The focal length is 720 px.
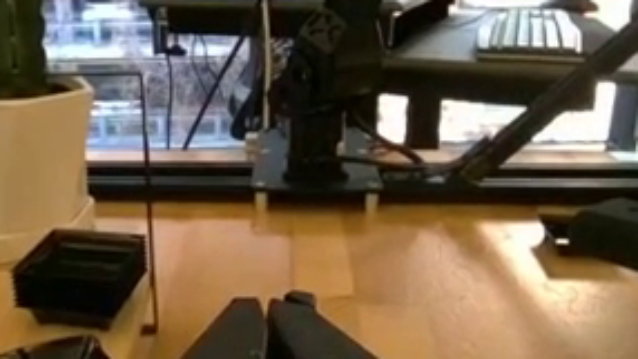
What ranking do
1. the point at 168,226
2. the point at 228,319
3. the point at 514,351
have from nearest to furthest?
1. the point at 228,319
2. the point at 514,351
3. the point at 168,226

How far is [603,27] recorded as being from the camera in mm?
1243

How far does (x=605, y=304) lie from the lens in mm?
557

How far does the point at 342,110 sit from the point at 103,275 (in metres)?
0.37

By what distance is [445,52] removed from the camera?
1142mm

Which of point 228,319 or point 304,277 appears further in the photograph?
point 304,277

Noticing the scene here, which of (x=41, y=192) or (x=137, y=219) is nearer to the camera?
(x=41, y=192)

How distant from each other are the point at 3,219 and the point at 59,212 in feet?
0.16

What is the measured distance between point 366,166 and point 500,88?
1.263 ft

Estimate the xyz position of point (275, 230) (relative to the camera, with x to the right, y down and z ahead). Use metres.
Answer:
(-0.042, 0.047, 0.662)

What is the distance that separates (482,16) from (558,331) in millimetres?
975

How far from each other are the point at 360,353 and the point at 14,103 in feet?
1.70

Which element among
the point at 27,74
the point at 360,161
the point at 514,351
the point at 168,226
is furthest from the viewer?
the point at 360,161

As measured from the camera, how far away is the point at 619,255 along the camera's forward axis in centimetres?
48.4

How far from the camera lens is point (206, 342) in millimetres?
85

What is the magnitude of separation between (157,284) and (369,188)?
24.7cm

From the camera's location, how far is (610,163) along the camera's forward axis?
792 millimetres

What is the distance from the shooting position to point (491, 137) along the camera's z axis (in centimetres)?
74.2

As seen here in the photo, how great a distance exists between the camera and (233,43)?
1.23m

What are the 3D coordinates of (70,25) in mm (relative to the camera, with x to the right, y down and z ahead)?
(-1120, -695, 3135)

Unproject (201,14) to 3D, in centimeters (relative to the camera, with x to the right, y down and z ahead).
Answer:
(-19.9, -27.6, 120.2)

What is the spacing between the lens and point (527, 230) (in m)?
0.68

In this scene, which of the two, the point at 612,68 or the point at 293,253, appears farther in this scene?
the point at 612,68
